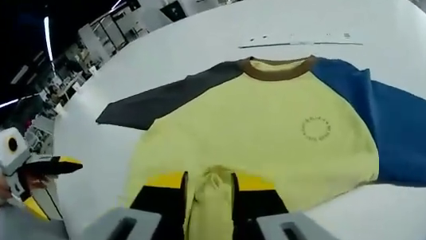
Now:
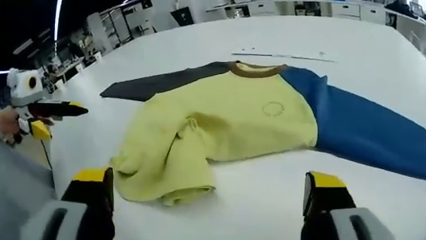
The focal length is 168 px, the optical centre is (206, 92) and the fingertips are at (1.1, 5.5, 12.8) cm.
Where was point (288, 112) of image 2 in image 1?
[336, 130]
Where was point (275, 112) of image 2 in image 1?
[320, 133]
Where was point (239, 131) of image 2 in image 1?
[278, 176]
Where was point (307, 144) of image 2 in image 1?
[368, 179]
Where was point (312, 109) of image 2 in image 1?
[365, 122]
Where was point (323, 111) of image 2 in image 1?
[377, 123]
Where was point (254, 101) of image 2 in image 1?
[287, 118]
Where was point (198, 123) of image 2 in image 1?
[221, 177]
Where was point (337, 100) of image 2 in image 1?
[385, 103]
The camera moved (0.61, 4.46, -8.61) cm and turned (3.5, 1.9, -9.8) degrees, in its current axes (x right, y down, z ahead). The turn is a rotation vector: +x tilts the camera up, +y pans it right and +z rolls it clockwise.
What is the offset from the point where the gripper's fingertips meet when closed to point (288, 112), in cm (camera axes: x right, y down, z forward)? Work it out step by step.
In image 1: (336, 130)
Lens distortion: too large to triangulate
Estimated depth ~ 22.3 cm
Right of the camera ~ 12.0 cm
Down from the camera ~ 2.8 cm
From the fingertips = (right, down, depth) - fingertips = (12.0, 2.8, 22.3) - (1.1, 5.5, 12.8) = (10.9, -2.7, 9.5) cm
Between the fingers? no
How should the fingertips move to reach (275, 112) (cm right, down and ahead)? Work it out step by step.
In image 1: (320, 133)
Lens distortion: too large to triangulate
Estimated depth ~ 23.1 cm
Right of the camera ~ 10.3 cm
Down from the camera ~ 2.9 cm
From the fingertips = (right, down, depth) - fingertips = (10.3, 2.9, 23.1) - (1.1, 5.5, 12.8) = (9.2, -2.6, 10.3) cm
Between the fingers? no
